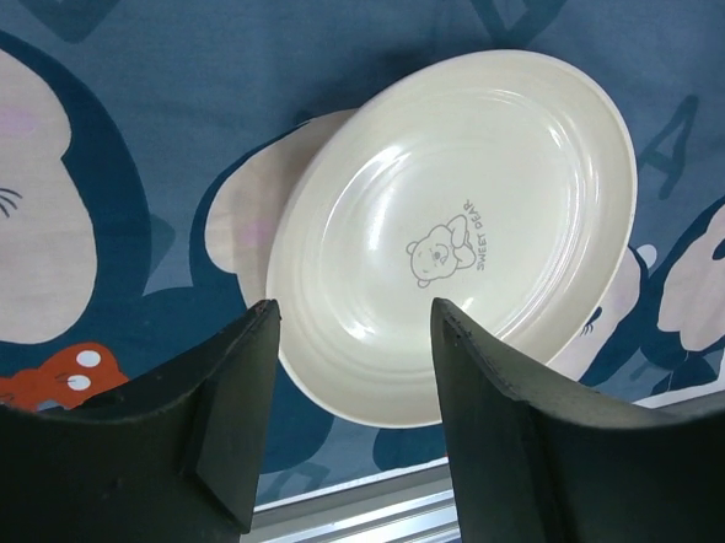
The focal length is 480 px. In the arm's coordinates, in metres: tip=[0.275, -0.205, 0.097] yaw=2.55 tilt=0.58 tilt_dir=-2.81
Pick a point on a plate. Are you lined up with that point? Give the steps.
Plate: at (476, 187)
Spot straight below the gripper: (300, 238)
Offset right in the image ≈ 0.093 m
Offset up in the image ≈ 0.008 m
Image right, in the arm's axes = (cos(yaw), sin(yaw)) = (cos(2.55), sin(2.55)) = (-0.830, 0.558)
Image up, in the arm's axes = (-sin(yaw), cos(yaw)) = (-0.558, -0.830)
Move = offset right × image right + offset up × image up = 0.093 × (-0.830, 0.558) + 0.008 × (-0.558, -0.830) = (-0.082, 0.045) m
Goal = tip + move = (0.275, -0.205) + (-0.082, 0.045) = (0.193, -0.160) m
Length of the move = √((-0.082)² + 0.045²) = 0.094 m
Lined up (within 0.02 m)? 0.094 ≥ 0.02, so no
